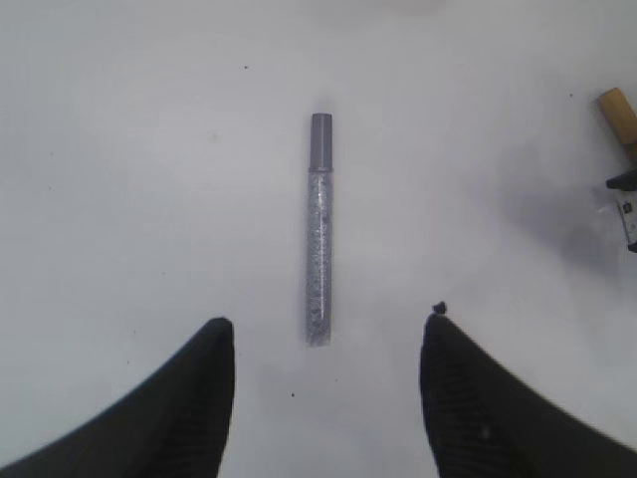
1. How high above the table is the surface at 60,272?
0.0 cm
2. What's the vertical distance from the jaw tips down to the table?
16.0 cm
